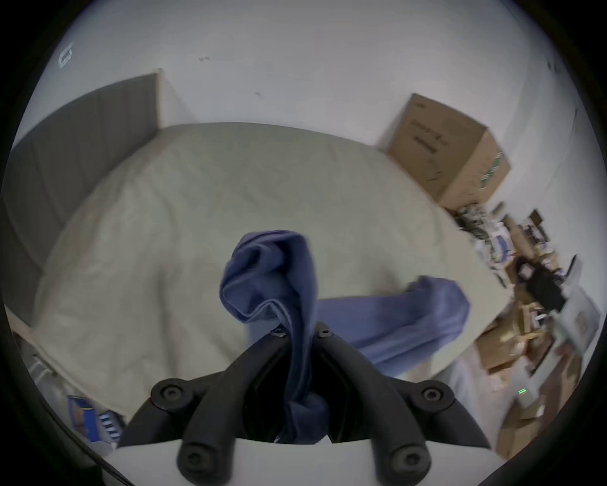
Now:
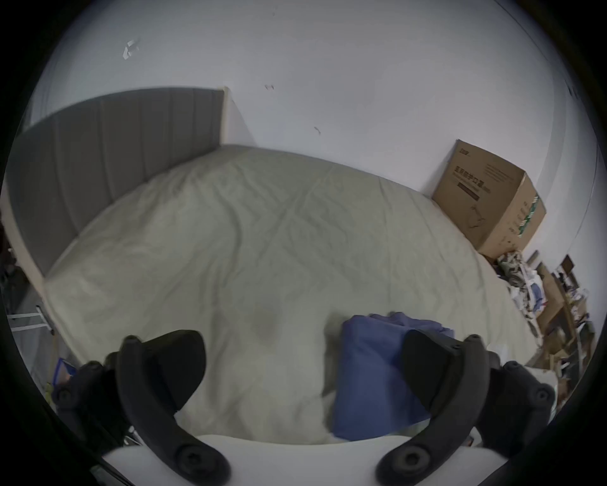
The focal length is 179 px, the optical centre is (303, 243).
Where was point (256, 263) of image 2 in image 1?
[195, 255]
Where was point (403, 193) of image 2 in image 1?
[355, 151]
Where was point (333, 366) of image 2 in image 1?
hidden
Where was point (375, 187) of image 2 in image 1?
[323, 147]
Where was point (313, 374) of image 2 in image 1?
hidden
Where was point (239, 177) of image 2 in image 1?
[176, 163]
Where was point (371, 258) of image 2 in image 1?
[313, 227]
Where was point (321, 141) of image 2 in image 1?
[264, 106]
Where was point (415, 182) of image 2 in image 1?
[368, 136]
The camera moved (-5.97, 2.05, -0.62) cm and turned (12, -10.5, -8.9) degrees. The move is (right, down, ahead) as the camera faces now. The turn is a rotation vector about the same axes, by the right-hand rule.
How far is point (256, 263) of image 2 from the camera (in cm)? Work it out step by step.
In image 1: (195, 255)
Lens distortion: too large to triangulate
Depth by eye ~ 30.5 cm
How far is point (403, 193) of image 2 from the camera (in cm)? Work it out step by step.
In image 1: (355, 151)
Lens distortion: too large to triangulate
Depth by eye ~ 88.1 cm
